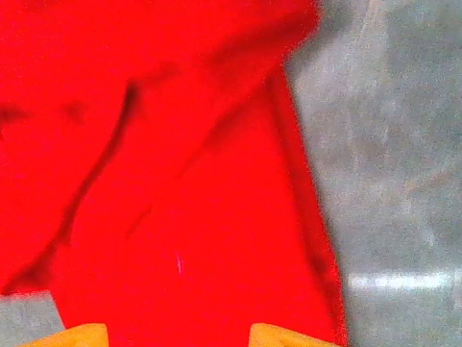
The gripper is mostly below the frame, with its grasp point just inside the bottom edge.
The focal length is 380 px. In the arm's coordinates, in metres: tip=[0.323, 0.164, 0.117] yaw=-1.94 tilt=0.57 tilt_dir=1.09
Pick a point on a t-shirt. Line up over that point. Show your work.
T-shirt: pixel (155, 212)
Spot straight below the gripper: (286, 217)
Error right in the picture ≈ -0.062 m
Error up in the picture ≈ -0.009 m
Picture right, in the arm's axes = (cos(yaw), sin(yaw)) = (cos(-1.94), sin(-1.94)) = (-0.361, -0.933)
Picture up, in the arm's axes = (-sin(yaw), cos(yaw)) = (0.933, -0.361)
Move = error right × picture right + error up × picture up = -0.062 × (-0.361, -0.933) + (-0.009) × (0.933, -0.361) = (0.014, 0.061) m
Goal = tip + move = (0.323, 0.164) + (0.014, 0.061) = (0.337, 0.225) m
Distance to move = √(0.014² + 0.061²) = 0.063 m
Lined up before moving (within 0.02 m)? 0.063 ≥ 0.02, so no
